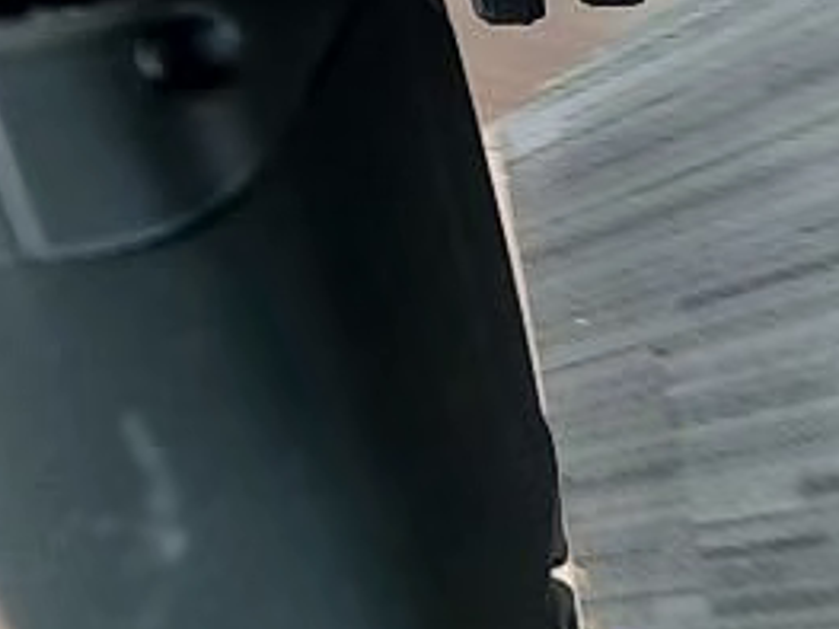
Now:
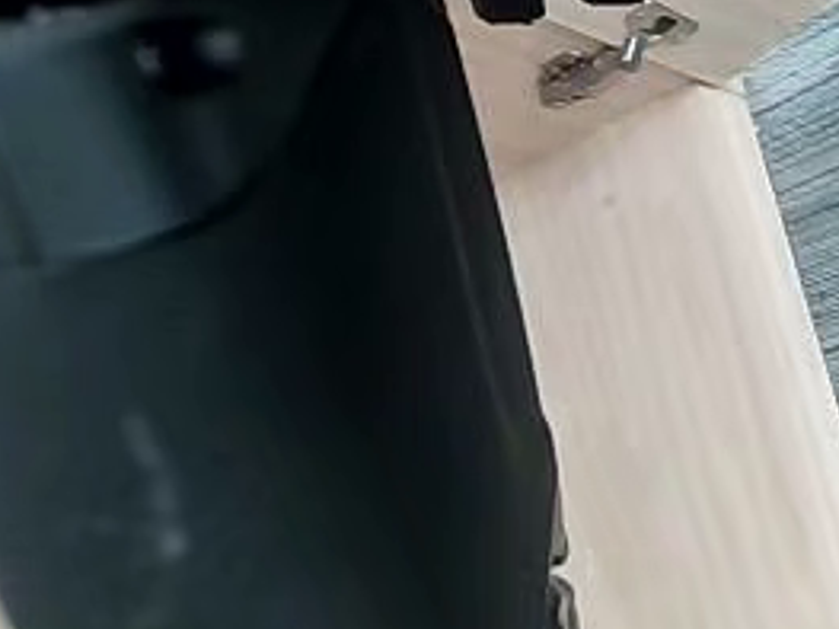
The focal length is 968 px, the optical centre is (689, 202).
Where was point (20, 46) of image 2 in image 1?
on the gripper
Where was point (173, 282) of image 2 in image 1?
on the gripper
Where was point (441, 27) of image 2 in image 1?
on the gripper
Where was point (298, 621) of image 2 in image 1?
on the gripper
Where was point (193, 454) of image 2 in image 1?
on the gripper
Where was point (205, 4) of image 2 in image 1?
on the gripper
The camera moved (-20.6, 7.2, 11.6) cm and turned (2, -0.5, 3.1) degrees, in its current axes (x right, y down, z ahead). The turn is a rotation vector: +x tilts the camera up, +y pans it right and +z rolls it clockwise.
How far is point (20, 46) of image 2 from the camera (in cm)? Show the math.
Match in image 1: it moves with the camera, so can't triangulate
Depth ~ 4.4 cm
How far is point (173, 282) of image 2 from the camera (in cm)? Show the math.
Match in image 1: it moves with the camera, so can't triangulate
Depth ~ 4.9 cm
